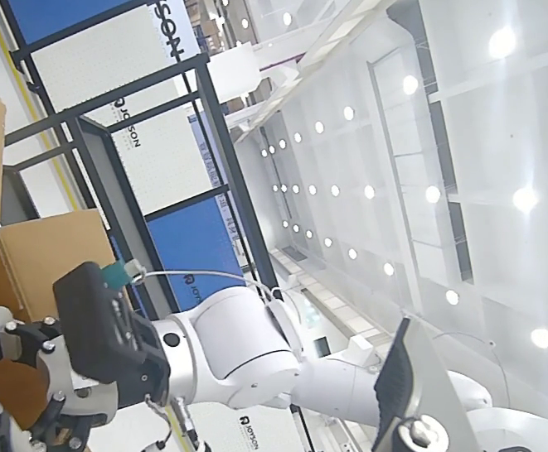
Q: Relative to the camera, is the spot at (446,246) nearer than the spot at (293,436)?
A: No.
Q: Is the spot at (55,31) nearer to the camera than the spot at (519,88), or the other way round? Answer in a sentence.
A: That would be the spot at (55,31).
Q: Tell me the distance from the viewpoint to the spot at (23,247). Answer in a sentence.
A: The spot at (23,247) sits about 0.39 m away.
Q: Range to the spot at (482,142)? Tell me briefly.
A: About 4.99 m from the camera.
Q: How far is the spot at (23,247) away from the spot at (293,436)? Answer in a sentence.
A: They're about 3.57 m apart.
